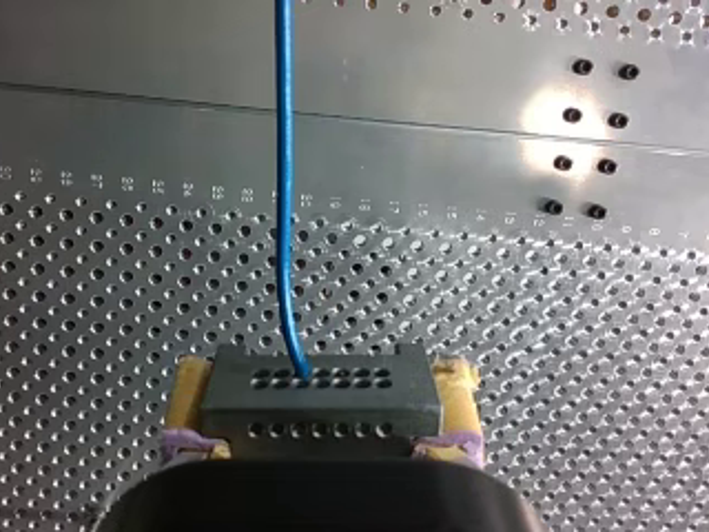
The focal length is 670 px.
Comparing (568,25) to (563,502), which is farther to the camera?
(563,502)

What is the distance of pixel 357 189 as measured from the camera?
0.457m

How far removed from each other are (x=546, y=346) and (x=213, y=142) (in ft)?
0.920

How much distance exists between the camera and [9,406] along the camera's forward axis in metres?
0.481

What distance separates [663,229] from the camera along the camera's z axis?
0.481 metres

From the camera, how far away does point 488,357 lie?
19.72 inches

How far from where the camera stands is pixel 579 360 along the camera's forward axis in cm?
50.6

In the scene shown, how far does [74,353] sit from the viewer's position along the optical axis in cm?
47.6

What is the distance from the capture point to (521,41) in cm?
43.7

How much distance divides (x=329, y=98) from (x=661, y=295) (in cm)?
27.7

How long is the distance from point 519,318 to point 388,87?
0.623 feet

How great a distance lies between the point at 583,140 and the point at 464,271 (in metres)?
0.117

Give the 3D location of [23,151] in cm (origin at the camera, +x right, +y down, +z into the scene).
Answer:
(-21.9, -7.5, 43.3)

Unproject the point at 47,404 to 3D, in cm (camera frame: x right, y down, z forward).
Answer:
(-22.8, 10.3, 48.2)

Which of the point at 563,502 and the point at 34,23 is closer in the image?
the point at 34,23

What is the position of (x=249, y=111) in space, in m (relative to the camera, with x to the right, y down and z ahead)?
(-0.069, -0.101, 0.439)

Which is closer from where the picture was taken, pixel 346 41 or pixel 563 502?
pixel 346 41

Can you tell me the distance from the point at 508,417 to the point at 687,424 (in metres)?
0.140

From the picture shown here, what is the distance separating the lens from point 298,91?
1.429 ft

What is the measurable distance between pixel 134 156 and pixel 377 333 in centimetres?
21.0

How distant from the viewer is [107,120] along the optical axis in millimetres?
432
